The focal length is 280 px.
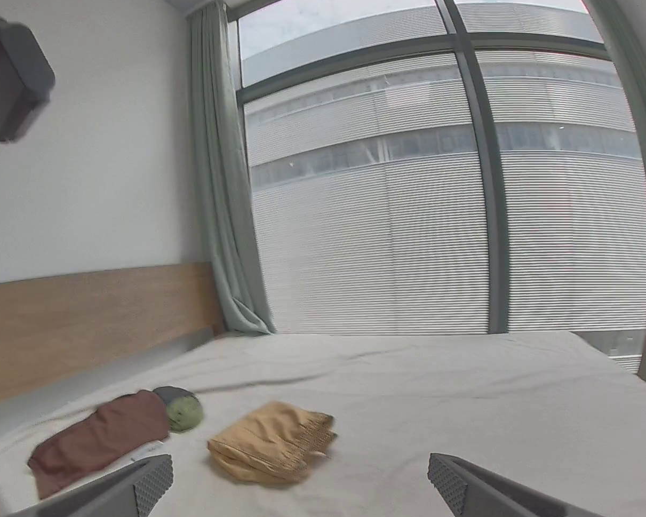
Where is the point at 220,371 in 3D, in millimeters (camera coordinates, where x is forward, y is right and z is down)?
(998, -413, 442)

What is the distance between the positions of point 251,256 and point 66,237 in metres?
0.962

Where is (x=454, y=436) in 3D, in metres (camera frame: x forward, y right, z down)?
(0.487, 0.295, 0.367)

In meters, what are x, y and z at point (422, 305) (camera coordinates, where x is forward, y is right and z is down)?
(1.444, 0.538, 0.238)

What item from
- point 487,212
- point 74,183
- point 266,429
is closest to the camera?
point 266,429

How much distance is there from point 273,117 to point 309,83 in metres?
0.317

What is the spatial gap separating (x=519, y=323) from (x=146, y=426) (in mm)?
1632

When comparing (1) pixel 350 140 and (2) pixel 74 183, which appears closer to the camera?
(2) pixel 74 183

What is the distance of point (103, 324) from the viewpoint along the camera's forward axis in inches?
36.29

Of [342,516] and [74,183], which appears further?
[74,183]

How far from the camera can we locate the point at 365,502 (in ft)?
1.100

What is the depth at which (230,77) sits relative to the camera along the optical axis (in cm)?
169.0

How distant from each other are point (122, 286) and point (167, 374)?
45.7cm

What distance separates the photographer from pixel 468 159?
1.414 meters

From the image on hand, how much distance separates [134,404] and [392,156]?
1622mm

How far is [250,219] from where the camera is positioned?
5.289ft

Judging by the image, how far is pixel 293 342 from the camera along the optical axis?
53.95 inches

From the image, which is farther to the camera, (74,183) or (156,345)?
(156,345)

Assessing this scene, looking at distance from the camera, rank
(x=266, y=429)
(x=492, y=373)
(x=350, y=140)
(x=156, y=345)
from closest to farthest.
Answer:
(x=266, y=429)
(x=492, y=373)
(x=156, y=345)
(x=350, y=140)

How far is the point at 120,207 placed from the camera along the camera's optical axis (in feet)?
3.781

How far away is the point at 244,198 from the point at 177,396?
1.196m

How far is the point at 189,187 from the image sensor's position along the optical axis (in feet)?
5.379

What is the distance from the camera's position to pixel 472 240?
139.9 centimetres
